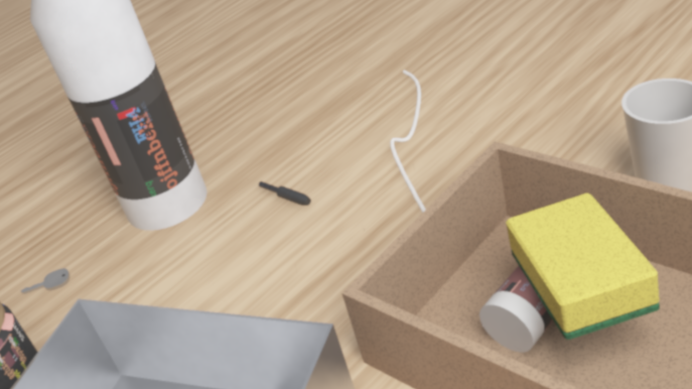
From the lens, the plug at (x=287, y=193) is about 82 centimeters away.
Behind the surface at (x=13, y=339), at a greater camera distance, sits the key at (x=50, y=281), by 20 centimeters.
Of the two, the surface at (x=530, y=333) and the surface at (x=674, y=113), the one nearest the camera is the surface at (x=530, y=333).
